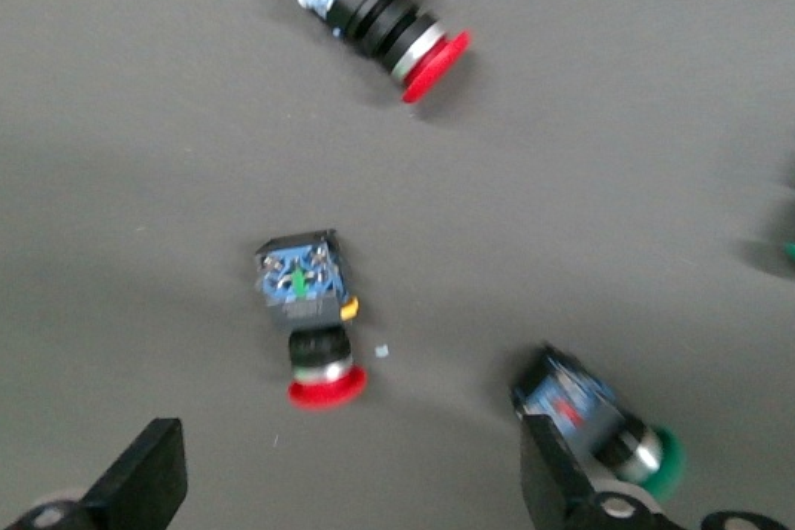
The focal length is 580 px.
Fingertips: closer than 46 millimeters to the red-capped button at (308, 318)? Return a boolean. False
